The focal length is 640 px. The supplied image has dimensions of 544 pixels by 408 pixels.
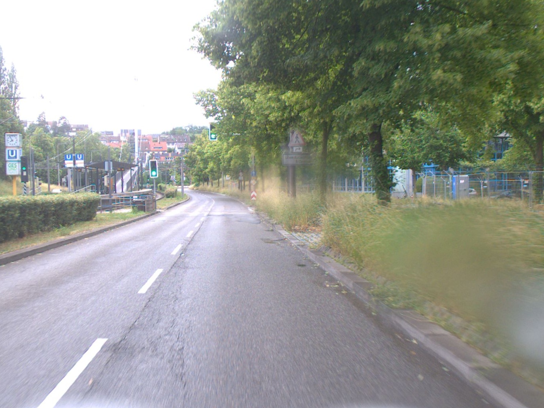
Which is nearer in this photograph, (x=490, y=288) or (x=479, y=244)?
(x=490, y=288)

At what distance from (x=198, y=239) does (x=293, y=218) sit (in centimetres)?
569

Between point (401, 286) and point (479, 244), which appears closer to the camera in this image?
point (479, 244)

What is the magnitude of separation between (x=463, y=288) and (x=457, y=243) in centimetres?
72

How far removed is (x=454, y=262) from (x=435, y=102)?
8.45 metres

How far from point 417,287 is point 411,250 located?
0.45 m

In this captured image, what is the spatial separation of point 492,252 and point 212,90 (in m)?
31.2

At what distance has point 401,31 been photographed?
12422mm

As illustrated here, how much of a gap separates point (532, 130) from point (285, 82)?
24609mm

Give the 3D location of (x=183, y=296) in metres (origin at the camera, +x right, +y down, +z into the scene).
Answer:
(-1.30, 1.31, 9.47)

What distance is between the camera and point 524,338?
17.0ft

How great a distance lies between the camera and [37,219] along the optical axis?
2078 cm

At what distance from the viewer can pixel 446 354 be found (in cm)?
606

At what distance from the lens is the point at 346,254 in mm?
12888

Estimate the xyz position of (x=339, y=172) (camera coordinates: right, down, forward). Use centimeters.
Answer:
(376, -167, 3572)

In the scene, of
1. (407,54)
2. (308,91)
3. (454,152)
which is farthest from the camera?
(454,152)

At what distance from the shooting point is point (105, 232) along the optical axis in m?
23.7

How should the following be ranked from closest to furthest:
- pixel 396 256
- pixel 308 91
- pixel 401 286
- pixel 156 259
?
pixel 401 286, pixel 396 256, pixel 156 259, pixel 308 91

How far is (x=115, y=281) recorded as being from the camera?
10714 millimetres

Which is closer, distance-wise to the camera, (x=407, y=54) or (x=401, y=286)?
(x=401, y=286)

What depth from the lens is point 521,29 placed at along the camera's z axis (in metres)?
14.5

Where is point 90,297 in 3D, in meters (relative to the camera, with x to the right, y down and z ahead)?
(-2.64, 1.30, 9.25)

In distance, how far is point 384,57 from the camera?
41.4ft
